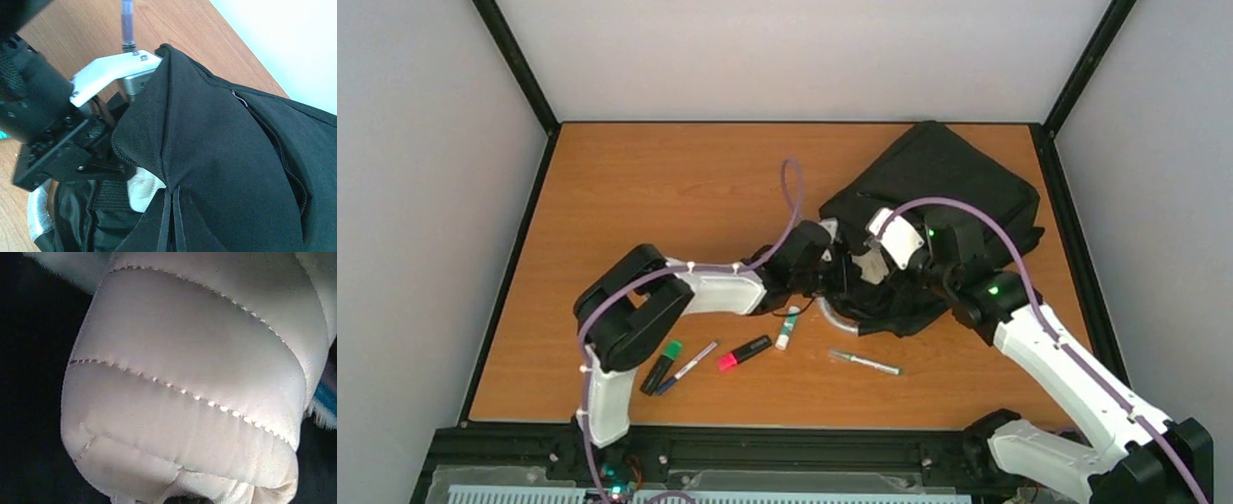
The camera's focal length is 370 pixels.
The camera is separated from the spot at [197, 436] by eight centimetres.
The camera is separated from the spot at [251, 435] by nine centimetres.
The camera is separated from the spot at [29, 262] by fifteen centimetres.
The camera is separated from the spot at [214, 421] by nine centimetres.
The camera is separated from the white quilted pouch at [190, 378] by nine centimetres.
The camera is separated from the spot at [88, 349] by nine centimetres.
The spot at [88, 349] and the spot at [126, 458] sit about three centimetres from each other.
